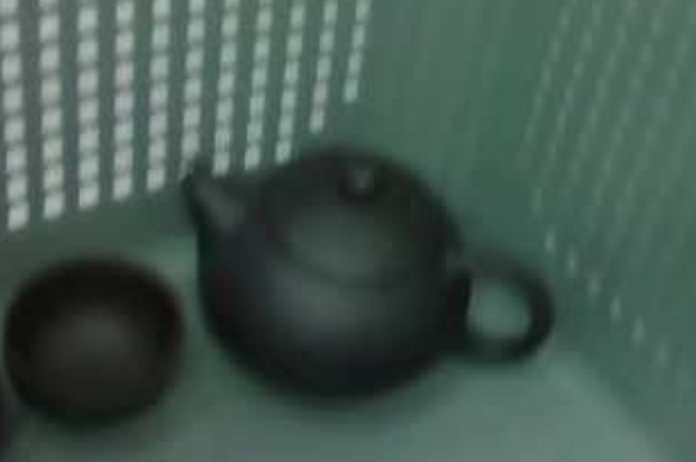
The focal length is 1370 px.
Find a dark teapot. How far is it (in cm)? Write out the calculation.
Position in the image: (334, 281)
Endpoints: (358, 151), (382, 388)
Span in the image = √((382 - 358)² + (388 - 151)²) = 238 px
Real span ≈ 7.4 cm
Distance from the camera = focal length × real span / span in the image = 1370 × 7.4 / 238 = 42.6 cm
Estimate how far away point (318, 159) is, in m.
0.437
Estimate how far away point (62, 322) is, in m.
0.413
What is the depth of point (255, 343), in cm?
42.0
